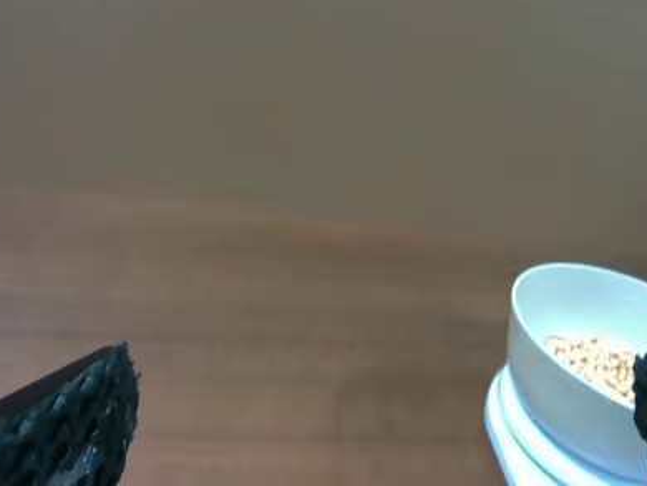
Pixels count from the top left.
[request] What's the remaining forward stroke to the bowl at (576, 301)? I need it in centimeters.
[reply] 27 cm.
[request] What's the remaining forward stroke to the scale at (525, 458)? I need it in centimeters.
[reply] 15 cm.
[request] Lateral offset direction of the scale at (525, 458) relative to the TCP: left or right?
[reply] Right.
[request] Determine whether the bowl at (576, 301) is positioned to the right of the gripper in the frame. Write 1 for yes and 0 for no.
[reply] 1
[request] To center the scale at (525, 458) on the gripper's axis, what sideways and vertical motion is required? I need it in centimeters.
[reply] Right by 8 cm and down by 22 cm.
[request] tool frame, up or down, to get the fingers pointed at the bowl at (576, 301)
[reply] Down.
